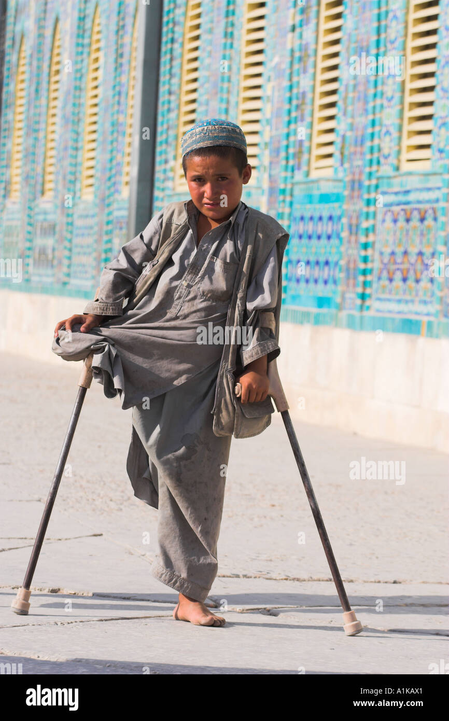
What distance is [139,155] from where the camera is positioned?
13484mm

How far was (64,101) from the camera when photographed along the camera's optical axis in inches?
696

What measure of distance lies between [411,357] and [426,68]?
2.40 meters

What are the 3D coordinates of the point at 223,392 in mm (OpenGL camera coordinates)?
(-5, -111, -3939)

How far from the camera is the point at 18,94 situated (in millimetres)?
20109

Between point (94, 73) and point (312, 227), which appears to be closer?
point (312, 227)

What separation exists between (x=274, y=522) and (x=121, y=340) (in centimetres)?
222

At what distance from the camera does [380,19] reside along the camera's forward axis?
9.89m

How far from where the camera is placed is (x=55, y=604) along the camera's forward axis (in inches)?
162

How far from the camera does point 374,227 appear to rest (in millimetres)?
9828

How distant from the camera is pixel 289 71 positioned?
11.4 metres

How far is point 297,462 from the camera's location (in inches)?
156

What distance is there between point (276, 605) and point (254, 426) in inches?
30.8

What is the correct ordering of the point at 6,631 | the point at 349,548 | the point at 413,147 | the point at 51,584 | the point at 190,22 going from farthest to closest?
the point at 190,22
the point at 413,147
the point at 349,548
the point at 51,584
the point at 6,631

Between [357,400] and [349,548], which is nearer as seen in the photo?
[349,548]

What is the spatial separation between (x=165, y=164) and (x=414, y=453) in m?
6.57

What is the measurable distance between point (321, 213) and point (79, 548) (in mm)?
6184

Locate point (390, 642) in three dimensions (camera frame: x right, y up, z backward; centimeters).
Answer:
(56, -96, -384)

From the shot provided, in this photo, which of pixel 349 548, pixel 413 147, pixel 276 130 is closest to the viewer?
pixel 349 548

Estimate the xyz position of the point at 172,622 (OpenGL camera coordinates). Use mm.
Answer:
(-181, -915, -3959)

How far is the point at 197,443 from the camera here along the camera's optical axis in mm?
3988

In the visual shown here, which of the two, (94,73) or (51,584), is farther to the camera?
(94,73)

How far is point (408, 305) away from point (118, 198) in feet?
23.4
